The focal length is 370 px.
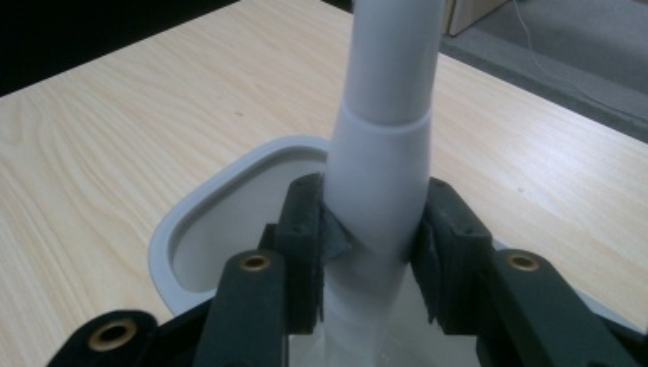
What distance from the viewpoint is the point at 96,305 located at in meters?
0.22

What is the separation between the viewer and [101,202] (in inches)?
10.48

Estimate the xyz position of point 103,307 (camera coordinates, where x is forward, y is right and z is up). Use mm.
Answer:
(218, -130, -73)

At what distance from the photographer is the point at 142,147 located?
30.1 centimetres

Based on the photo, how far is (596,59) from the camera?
1694 mm

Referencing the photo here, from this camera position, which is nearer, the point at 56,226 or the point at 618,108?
the point at 56,226

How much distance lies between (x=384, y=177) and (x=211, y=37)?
39.7cm

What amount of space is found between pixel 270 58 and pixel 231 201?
0.28m

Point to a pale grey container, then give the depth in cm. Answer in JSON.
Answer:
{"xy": [221, 189], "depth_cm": 12.9}

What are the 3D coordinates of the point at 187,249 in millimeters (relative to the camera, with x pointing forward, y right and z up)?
(121, -45, -22)

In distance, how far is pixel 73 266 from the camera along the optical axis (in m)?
0.23

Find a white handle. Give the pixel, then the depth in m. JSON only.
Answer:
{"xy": [384, 169], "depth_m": 0.078}

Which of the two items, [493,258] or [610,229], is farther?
[610,229]

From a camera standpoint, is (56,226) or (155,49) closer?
(56,226)

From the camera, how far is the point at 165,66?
377mm

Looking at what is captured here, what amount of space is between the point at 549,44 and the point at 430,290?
215.8 centimetres

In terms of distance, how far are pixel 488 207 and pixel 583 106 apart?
161.0 centimetres

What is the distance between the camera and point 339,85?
34.8cm

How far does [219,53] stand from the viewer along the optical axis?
39.3 centimetres
